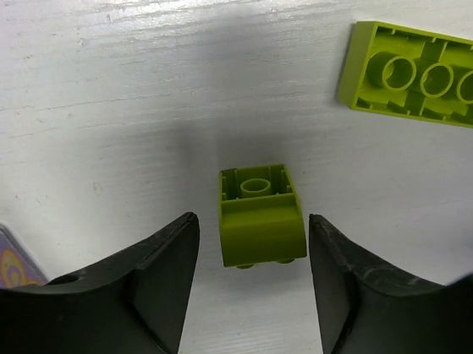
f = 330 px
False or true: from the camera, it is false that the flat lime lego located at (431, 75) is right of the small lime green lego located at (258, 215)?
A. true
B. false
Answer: B
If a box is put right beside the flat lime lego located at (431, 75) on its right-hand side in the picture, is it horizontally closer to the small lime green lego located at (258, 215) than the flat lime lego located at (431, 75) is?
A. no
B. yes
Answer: A
